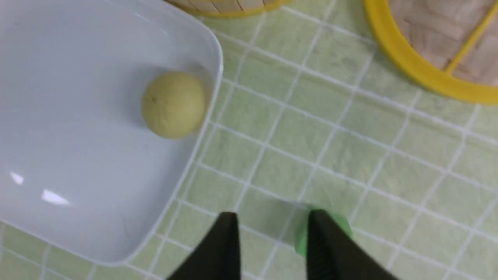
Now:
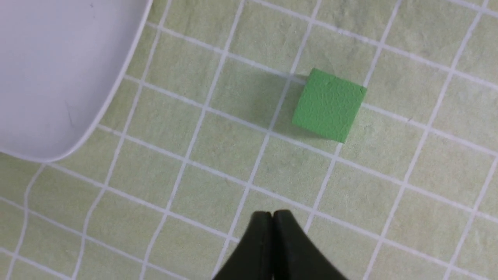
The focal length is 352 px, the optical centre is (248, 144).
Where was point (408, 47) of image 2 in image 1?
[388, 190]
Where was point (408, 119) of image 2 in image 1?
[385, 241]
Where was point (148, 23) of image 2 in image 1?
[186, 157]
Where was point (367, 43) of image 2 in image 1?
[357, 185]
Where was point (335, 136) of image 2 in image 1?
hidden
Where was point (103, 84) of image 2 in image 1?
[151, 203]
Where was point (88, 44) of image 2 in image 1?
[139, 171]
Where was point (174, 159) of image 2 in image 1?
hidden
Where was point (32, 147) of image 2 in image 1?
[97, 248]
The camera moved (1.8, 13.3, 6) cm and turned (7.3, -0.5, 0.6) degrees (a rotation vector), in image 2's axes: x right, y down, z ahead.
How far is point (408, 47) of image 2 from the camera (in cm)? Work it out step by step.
Match in image 1: (388, 190)
Lens distortion: small
Without the rotation = (388, 190) rotated by (-7.3, 0.5, -0.6) degrees = (396, 235)
Shift in y = 235 - 47 = 188 px
Pixels from centre = 235 - 144 = 91 px
Depth = (focal length * move down - pixels from centre * move ahead) / shift = (352 * 13.3 - 91 * 6) / 188 = (4681.6 - 546) / 188 = 4135.6 / 188 = 22.0 cm
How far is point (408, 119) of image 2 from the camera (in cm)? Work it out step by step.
Match in image 1: (385, 241)
Lens distortion: small
Without the rotation = (385, 241) rotated by (-7.3, 0.5, -0.6) degrees = (396, 290)
Shift in y = 290 - 119 = 171 px
Pixels from centre = 290 - 144 = 146 px
Depth = (focal length * move down - pixels from centre * move ahead) / shift = (352 * 13.3 - 146 * 6) / 171 = (4681.6 - 876) / 171 = 3805.6 / 171 = 22.3 cm
